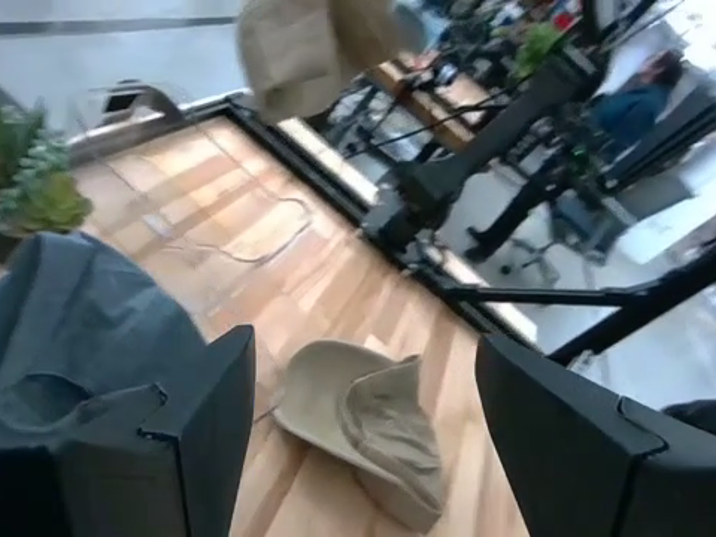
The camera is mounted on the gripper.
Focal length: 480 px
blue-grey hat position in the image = <39, 351>
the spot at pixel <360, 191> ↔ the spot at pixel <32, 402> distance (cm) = 70.6
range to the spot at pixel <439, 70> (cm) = 179.7
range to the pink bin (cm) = not visible
